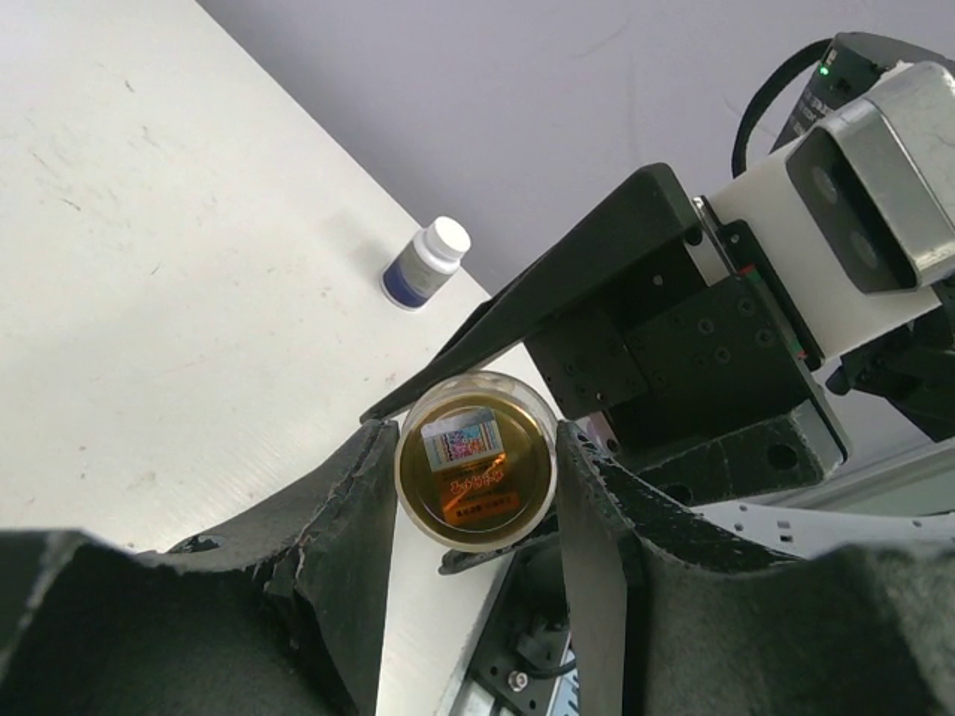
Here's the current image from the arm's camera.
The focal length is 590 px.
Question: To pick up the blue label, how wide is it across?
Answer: About 1.8 in

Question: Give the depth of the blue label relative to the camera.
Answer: About 20.5 in

